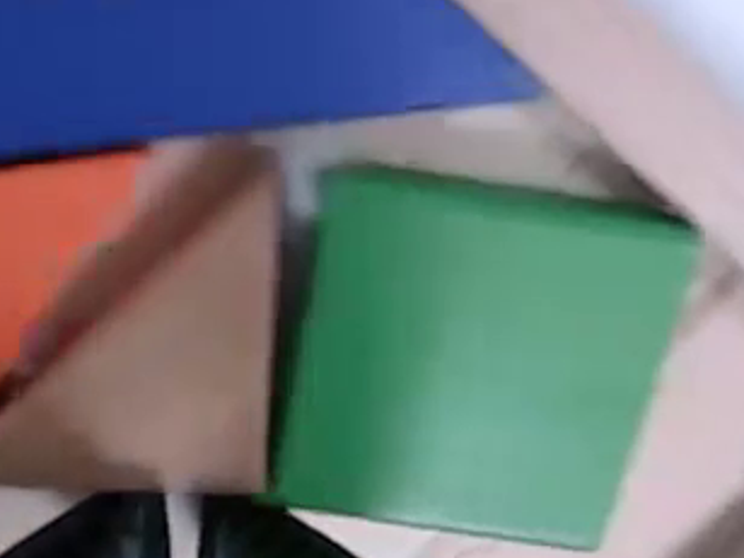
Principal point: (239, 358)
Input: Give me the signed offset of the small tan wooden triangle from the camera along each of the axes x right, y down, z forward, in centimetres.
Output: (-1.0, 0.3, 11.6)
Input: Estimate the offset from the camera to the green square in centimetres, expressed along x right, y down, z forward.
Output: (2.5, 0.0, 11.3)
